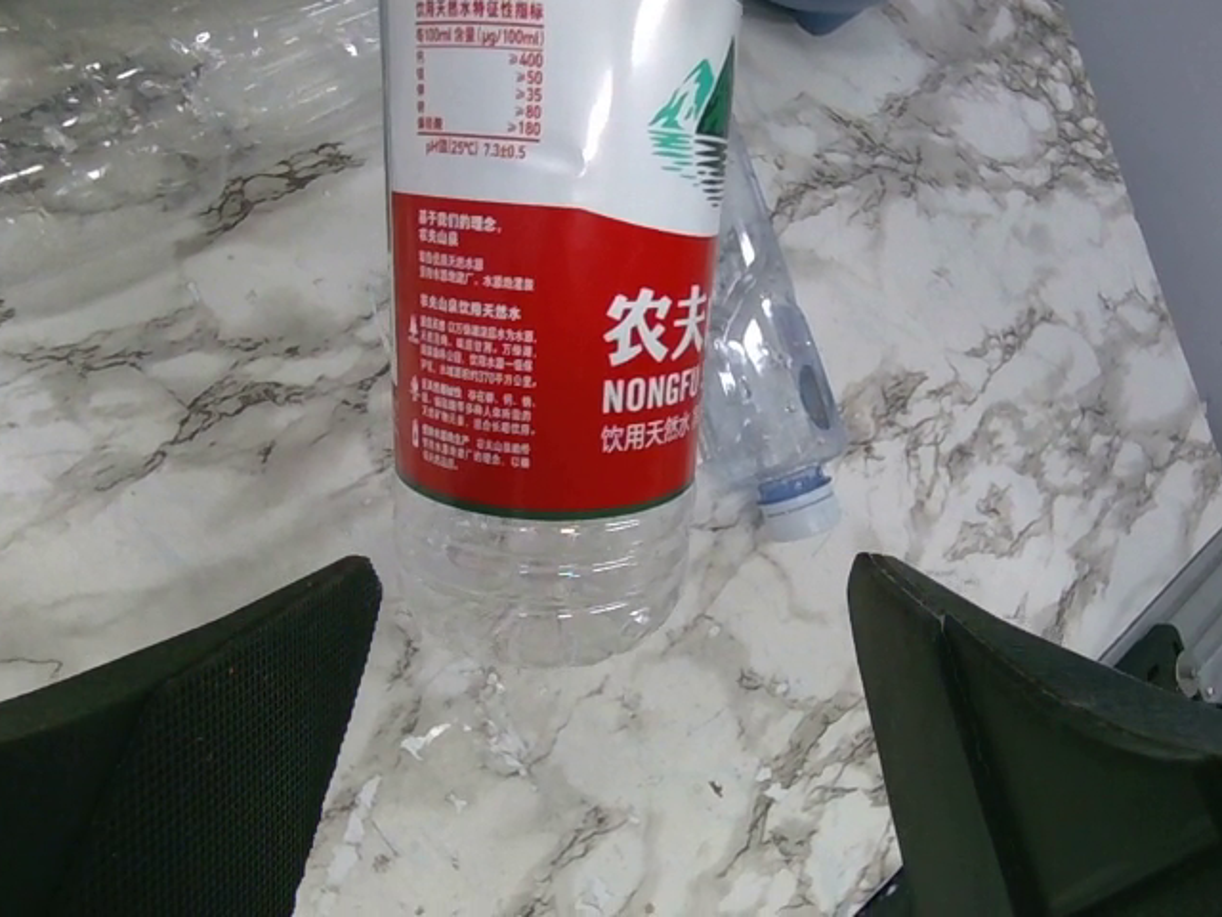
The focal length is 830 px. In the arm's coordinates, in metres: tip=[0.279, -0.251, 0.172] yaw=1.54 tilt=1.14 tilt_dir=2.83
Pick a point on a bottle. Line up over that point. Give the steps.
Bottle: at (556, 96)
Going straight down, the gripper lands at: (590, 574)
Offset right in the image: about -0.025 m
Offset up in the image: about 0.070 m
Image right, in the arm's axes = (cos(yaw), sin(yaw)) = (cos(1.54), sin(1.54)) = (0.031, 1.000)
Image up, in the arm's axes = (-sin(yaw), cos(yaw)) = (-1.000, 0.031)
Move = offset right * image right + offset up * image up = -0.025 * (0.031, 1.000) + 0.070 * (-1.000, 0.031) = (-0.071, -0.023) m
Target = tip + move = (0.279, -0.251) + (-0.071, -0.023) = (0.208, -0.274) m
Distance to move = sqrt((-0.071)^2 + (-0.023)^2) = 0.075 m
Lined up to begin with (within 0.02 m)? 0.075 >= 0.02, so no
